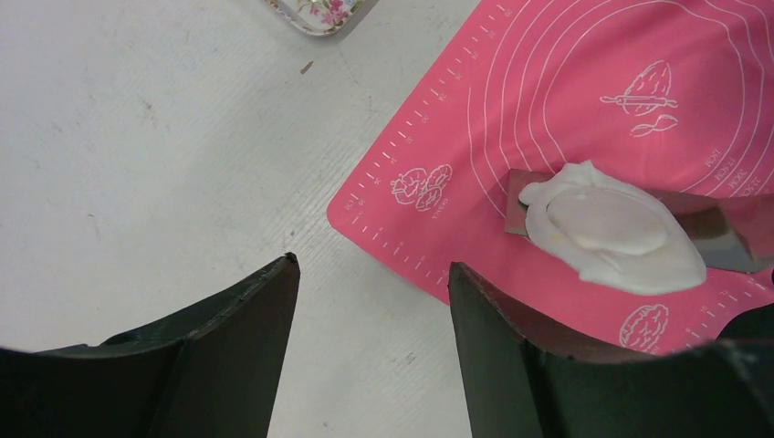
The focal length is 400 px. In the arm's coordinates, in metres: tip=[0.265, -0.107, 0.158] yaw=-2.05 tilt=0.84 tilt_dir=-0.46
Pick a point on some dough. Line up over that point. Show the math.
Dough: pixel (601, 224)
Spot straight below the gripper: (384, 238)
Gap right in the image ~ 0.122 m
Gap up in the image ~ 0.015 m
Image right, in the arm's axes = (cos(yaw), sin(yaw)) = (cos(-2.05), sin(-2.05)) = (-0.461, -0.887)
Image up, in the arm's axes = (-sin(yaw), cos(yaw)) = (0.887, -0.461)
Move = gap right * image right + gap up * image up = 0.122 * (-0.461, -0.887) + 0.015 * (0.887, -0.461) = (-0.043, -0.115) m
New position = tip + move = (0.265, -0.107) + (-0.043, -0.115) = (0.222, -0.222) m
Distance to move = sqrt((-0.043)**2 + (-0.115)**2) = 0.123 m
Lined up to begin with (within 0.02 m)? 0.123 >= 0.02, so no
